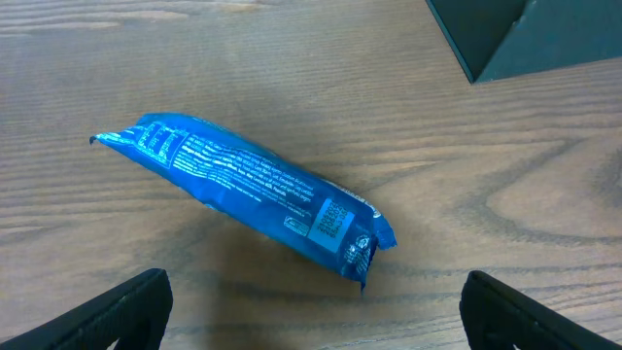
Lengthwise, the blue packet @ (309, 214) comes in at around 154 mm.
